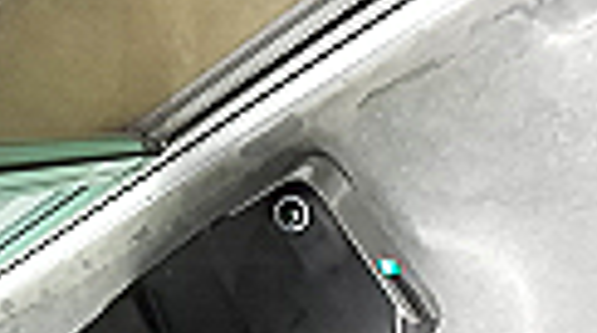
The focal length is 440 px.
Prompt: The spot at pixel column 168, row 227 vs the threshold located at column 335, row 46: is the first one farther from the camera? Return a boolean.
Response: true

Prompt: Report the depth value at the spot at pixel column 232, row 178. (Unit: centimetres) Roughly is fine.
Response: 106 cm

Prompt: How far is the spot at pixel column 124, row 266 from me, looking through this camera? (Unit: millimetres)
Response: 1205 mm

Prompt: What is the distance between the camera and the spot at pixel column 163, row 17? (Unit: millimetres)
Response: 888 mm

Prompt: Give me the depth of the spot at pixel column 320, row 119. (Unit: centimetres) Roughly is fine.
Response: 99 cm

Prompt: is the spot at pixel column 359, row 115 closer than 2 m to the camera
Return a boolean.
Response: true

